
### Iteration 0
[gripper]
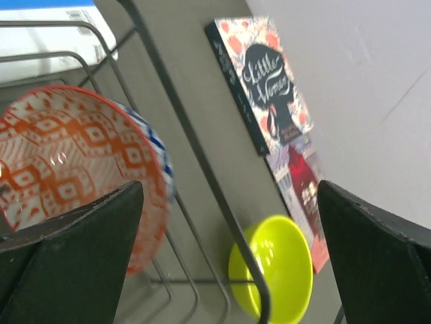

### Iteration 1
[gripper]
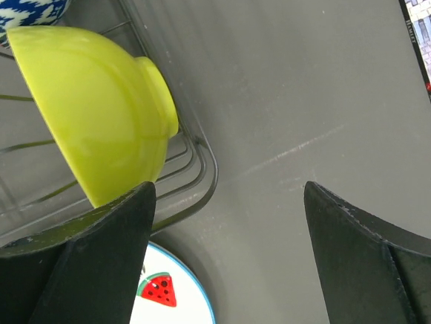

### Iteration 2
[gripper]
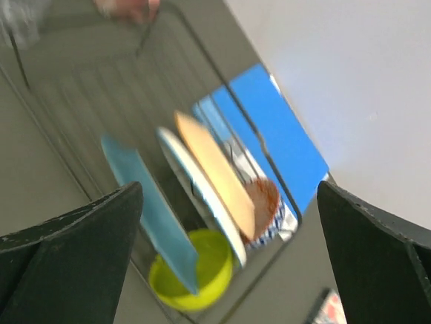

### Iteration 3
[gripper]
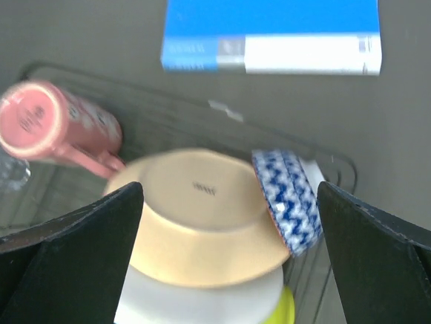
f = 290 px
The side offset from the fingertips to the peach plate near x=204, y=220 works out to 25mm left.
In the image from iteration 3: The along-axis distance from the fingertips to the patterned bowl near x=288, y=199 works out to 51mm.
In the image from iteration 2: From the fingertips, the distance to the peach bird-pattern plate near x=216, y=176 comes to 171mm.
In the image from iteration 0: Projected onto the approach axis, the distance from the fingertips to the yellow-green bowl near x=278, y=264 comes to 37mm.
